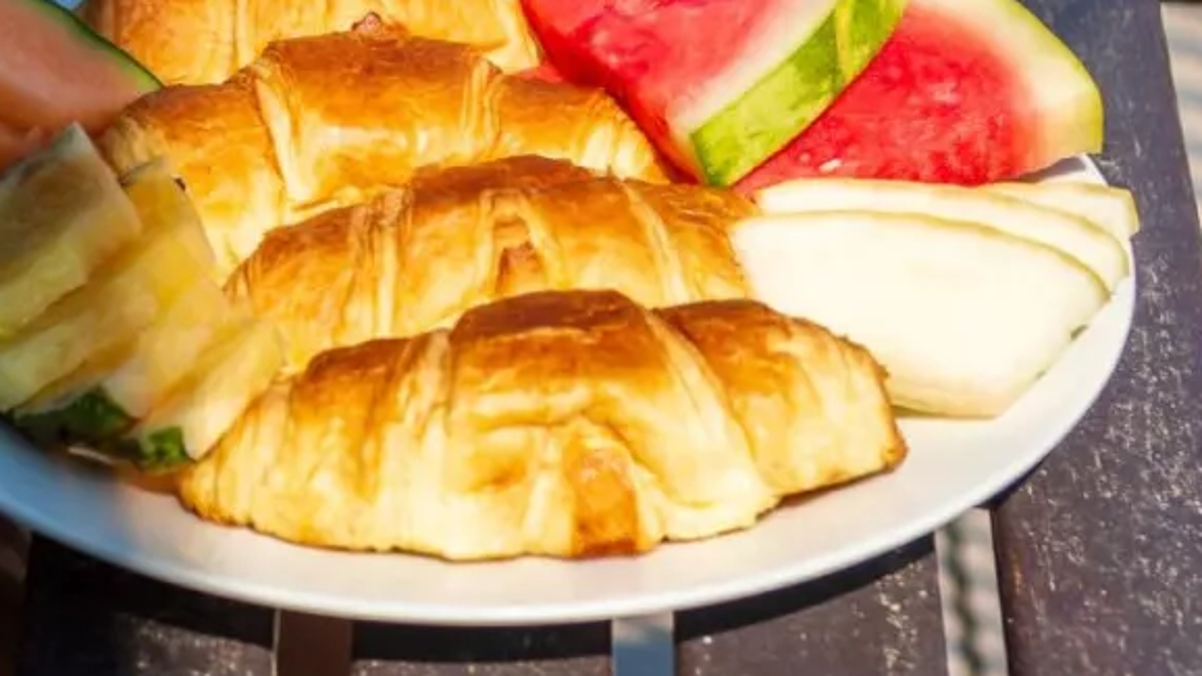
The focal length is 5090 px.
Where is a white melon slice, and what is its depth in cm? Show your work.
Position in the image: (926, 300)
Endpoints: (737, 246), (1080, 333)
Span in the image = √((1080 − 737)² + (333 − 246)²) = 354 px
Physical span ≈ 7.3 cm
Depth = focal length × physical span / span in the image = 5090 × 7.3 / 354 = 105.0 cm
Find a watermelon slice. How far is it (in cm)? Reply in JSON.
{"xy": [730, 36], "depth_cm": 110.8}
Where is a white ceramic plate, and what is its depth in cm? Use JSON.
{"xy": [429, 581], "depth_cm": 99.7}
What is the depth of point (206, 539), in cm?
101.2
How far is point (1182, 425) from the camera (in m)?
1.085
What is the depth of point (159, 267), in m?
1.028
